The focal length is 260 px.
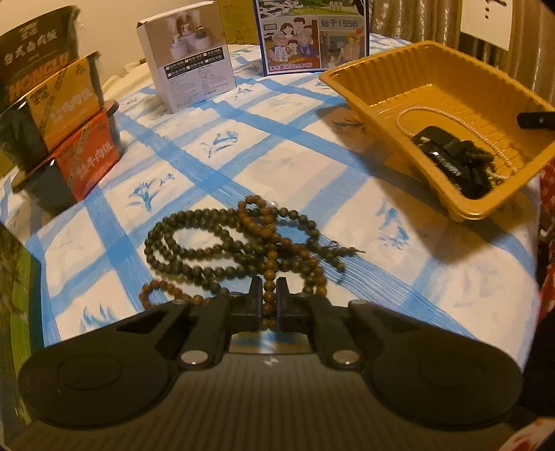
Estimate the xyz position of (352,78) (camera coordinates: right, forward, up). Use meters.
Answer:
(0.110, 0.298, 0.189)

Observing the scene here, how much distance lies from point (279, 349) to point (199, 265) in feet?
0.295

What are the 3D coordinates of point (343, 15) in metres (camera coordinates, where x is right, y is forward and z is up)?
(0.143, 0.372, 0.397)

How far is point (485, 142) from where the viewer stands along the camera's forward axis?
0.704ft

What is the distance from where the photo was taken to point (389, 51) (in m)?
0.283

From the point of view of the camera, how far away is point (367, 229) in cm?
19.4

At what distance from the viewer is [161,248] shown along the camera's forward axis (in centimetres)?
20.8

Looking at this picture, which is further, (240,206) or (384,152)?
(384,152)

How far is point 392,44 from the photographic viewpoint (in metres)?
0.666

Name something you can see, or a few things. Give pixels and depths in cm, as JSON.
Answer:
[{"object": "tray", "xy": [409, 94], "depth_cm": 30.8}, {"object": "small white box", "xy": [187, 56], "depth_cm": 35.8}]

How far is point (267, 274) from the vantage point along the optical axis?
6.71 inches

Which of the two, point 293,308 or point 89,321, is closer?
point 293,308

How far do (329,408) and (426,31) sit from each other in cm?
191.1

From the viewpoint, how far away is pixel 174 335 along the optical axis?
0.073 m

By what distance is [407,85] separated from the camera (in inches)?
12.06

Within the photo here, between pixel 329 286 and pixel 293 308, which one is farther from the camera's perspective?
pixel 329 286

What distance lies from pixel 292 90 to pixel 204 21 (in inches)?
7.88

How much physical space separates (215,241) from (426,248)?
6.65 inches
